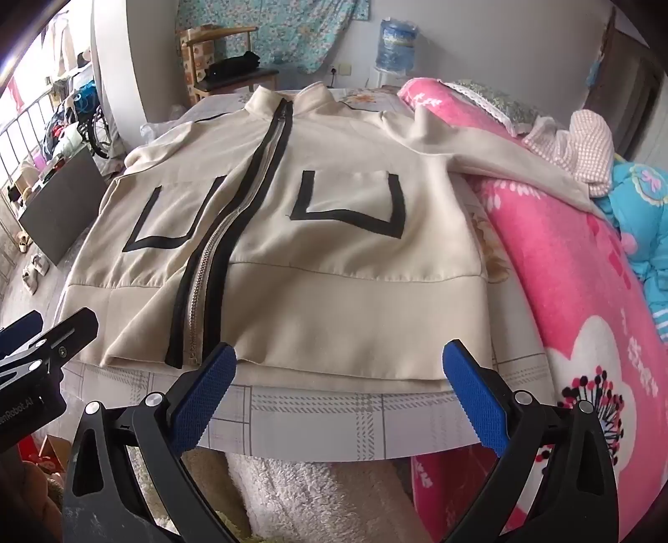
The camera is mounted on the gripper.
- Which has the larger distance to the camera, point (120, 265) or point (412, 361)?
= point (120, 265)
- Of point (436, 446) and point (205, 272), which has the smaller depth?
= point (436, 446)
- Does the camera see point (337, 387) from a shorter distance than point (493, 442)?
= No
